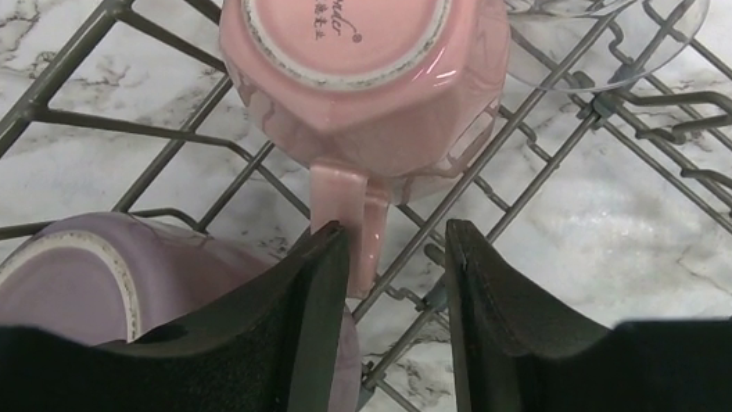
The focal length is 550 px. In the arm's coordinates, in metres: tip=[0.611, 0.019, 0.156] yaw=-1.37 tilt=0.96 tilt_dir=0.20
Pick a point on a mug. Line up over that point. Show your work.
Mug: pixel (366, 31)
Where the gripper would land: (403, 223)
Gap right in the picture ≈ -0.005 m
Gap up in the picture ≈ 0.044 m
Picture right, in the arm's axes = (cos(yaw), sin(yaw)) = (cos(-1.37), sin(-1.37)) = (0.199, -0.980)
Picture up, in the arm's axes = (-sin(yaw), cos(yaw)) = (0.980, 0.199)
Move = gap right × picture right + gap up × picture up = -0.005 × (0.199, -0.980) + 0.044 × (0.980, 0.199) = (0.042, 0.014) m
New position = tip + move = (0.611, 0.019) + (0.042, 0.014) = (0.653, 0.033) m
Length of the move = √(0.042² + 0.014²) = 0.044 m
Lined up before moving (within 0.02 m)? 0.044 ≥ 0.02, so no
